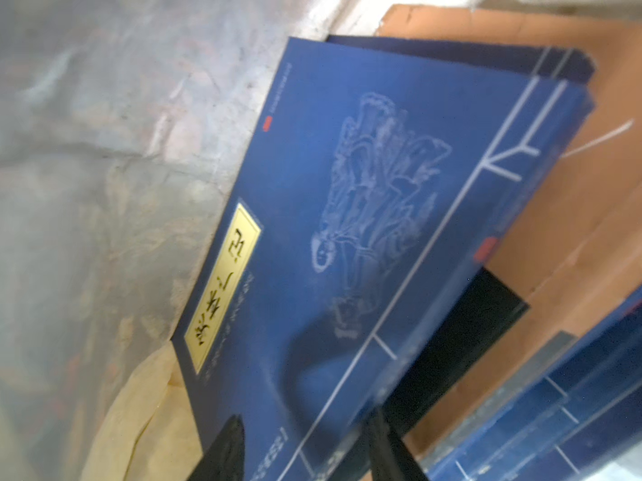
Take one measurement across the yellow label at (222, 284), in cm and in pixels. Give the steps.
Physical span ≈ 8.9 cm
Edge pixels: (192, 359), (250, 215)
Span in pixels = √((250 - 192)² + (359 - 215)²) = 155 px
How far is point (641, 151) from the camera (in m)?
0.07
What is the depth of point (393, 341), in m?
0.09
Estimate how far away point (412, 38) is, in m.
0.12
